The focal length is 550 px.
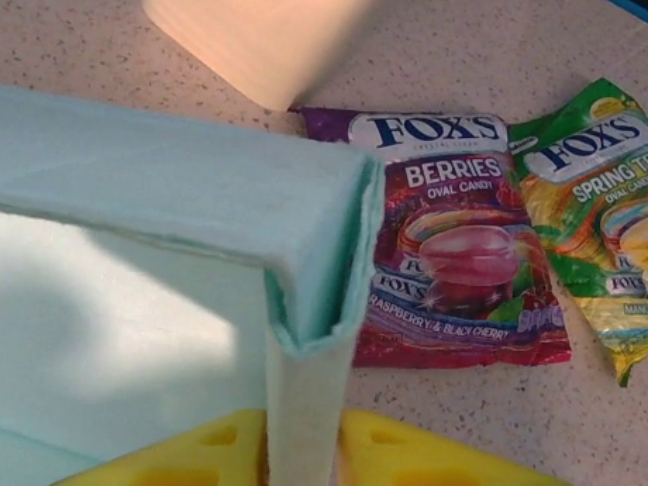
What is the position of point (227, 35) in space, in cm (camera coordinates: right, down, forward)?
(-5.0, -10.6, 27.8)

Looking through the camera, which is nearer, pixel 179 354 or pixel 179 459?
pixel 179 459

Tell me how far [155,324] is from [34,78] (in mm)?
210

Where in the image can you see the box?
(97,169)

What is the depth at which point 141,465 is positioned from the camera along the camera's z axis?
0.071m

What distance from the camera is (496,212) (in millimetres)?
282

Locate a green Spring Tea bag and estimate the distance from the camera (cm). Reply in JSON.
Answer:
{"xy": [624, 219], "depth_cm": 33.8}

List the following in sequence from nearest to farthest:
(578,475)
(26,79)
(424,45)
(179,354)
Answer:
(179,354) → (26,79) → (578,475) → (424,45)

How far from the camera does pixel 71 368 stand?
13.9cm

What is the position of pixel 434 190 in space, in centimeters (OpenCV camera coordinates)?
(5.6, -2.7, 28.3)

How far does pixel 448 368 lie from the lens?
282 millimetres

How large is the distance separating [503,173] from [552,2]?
22.9cm

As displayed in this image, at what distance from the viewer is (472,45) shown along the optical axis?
39.0 cm

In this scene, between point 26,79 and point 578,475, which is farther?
point 578,475

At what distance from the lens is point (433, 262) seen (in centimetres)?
27.7

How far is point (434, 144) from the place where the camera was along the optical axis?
29.0 cm

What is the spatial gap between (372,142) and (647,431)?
0.757ft

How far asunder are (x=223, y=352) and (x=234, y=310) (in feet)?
0.045

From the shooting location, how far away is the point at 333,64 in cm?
29.2
